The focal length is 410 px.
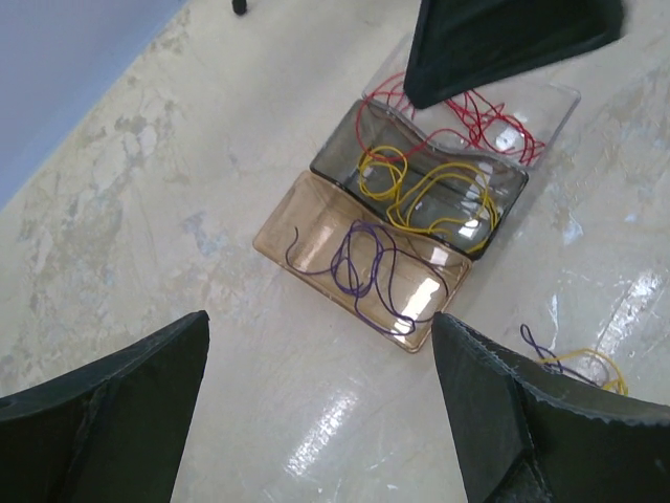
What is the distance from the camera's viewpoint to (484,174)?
13.51 inches

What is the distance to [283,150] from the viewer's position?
1.447 feet

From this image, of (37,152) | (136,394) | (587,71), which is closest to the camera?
(136,394)

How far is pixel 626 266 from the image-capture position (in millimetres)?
330

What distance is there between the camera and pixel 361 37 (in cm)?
46.3

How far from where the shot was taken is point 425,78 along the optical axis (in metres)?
0.157

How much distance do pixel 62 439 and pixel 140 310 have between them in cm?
38.8

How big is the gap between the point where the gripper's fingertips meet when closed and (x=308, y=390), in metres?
0.232

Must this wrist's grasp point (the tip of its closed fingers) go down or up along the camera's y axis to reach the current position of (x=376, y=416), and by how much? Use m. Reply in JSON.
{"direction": "down", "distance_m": 0.110}

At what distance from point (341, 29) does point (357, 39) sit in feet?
0.085

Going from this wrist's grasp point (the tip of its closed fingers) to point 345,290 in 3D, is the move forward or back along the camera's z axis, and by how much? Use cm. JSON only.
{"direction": "forward", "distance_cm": 22.6}

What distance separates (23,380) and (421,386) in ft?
1.359

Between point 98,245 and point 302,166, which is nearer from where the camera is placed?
point 302,166

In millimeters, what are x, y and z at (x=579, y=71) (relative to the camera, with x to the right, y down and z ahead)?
(230, -177, 390)

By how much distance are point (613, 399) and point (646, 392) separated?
29.9 centimetres

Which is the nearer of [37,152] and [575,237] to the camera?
[575,237]

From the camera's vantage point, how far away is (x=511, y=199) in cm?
30.8

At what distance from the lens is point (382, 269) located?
0.373 m

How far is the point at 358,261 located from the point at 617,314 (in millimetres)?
216

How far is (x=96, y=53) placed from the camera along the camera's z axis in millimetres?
531

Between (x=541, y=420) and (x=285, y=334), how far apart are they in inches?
12.70

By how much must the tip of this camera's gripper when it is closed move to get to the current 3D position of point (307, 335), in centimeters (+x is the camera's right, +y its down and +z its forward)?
(-2.3, 4.9, 22.5)

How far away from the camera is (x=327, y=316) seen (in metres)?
0.374

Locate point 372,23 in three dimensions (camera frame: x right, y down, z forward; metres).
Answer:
(0.035, -0.266, 0.466)

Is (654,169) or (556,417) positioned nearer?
(556,417)

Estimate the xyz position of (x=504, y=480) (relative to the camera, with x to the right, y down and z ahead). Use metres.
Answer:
(0.035, 0.048, 0.086)

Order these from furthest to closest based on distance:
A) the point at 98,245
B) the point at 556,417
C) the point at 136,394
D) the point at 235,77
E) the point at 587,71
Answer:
the point at 235,77, the point at 98,245, the point at 587,71, the point at 136,394, the point at 556,417
